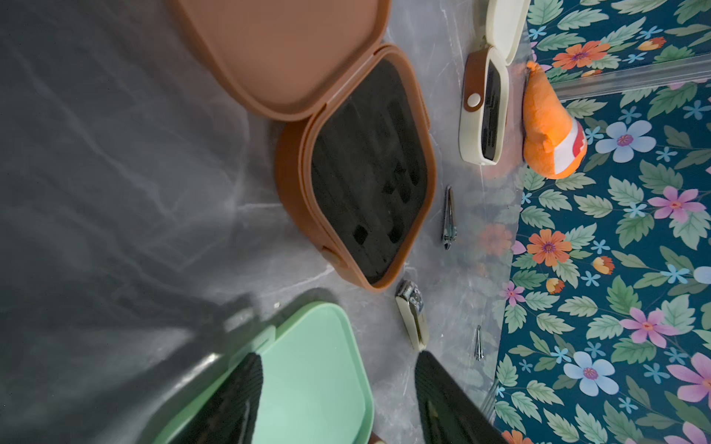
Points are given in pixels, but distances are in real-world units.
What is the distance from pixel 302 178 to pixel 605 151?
79.2 cm

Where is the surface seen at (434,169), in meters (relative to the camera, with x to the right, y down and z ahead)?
(0.067, -0.038, 0.185)

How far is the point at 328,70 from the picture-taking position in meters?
0.104

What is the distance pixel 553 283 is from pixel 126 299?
81.2 centimetres

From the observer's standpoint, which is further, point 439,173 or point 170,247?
point 439,173

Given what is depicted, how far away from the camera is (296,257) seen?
12.3 cm

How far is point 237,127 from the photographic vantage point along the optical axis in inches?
3.74

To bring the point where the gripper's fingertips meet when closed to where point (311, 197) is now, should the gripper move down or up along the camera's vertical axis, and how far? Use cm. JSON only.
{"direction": "up", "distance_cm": 6.1}

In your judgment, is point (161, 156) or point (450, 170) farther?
point (450, 170)

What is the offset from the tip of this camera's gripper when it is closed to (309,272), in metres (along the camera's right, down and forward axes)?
(-0.018, -0.026, 0.036)

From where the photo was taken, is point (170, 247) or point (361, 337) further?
point (361, 337)

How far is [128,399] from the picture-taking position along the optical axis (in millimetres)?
81

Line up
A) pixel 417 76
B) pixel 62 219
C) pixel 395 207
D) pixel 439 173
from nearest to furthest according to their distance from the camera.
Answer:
pixel 62 219 → pixel 395 207 → pixel 417 76 → pixel 439 173

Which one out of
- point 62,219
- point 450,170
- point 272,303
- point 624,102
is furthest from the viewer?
point 624,102

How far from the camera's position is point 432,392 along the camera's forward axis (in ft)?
0.251

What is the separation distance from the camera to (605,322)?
0.557 m

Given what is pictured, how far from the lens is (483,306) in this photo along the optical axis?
0.447 metres

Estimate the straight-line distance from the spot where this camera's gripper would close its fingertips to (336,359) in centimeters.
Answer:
6.5

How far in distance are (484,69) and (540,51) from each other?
0.426 metres

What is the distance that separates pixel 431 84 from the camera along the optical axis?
20.5cm

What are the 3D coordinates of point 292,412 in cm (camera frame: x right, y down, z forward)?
(-2.7, 9.4, 13.2)

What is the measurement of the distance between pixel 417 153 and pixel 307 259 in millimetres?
104

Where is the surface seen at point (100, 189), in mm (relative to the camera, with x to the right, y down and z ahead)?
(-69, -9, 70)

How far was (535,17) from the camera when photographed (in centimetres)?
43.8

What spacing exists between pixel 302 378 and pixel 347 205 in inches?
3.57

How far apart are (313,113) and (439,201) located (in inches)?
7.19

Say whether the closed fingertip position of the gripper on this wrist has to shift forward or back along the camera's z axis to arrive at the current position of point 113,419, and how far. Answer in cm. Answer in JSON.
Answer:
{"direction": "back", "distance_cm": 1.7}
